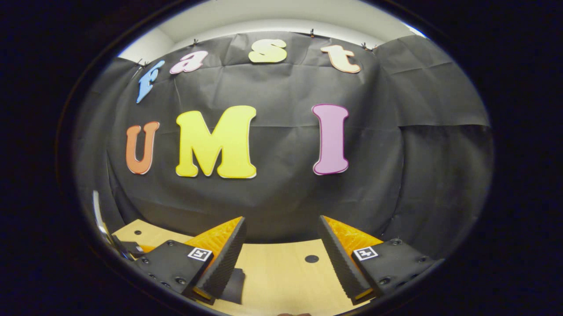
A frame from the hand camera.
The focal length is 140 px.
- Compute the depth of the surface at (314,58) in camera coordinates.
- 59.5 cm
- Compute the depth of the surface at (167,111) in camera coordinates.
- 50.6 cm
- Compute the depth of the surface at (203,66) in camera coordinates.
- 52.7 cm
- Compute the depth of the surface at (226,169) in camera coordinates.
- 54.6 cm
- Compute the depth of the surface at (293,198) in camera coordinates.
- 59.0 cm
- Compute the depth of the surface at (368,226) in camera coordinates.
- 67.2 cm
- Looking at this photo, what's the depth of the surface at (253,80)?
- 57.0 cm
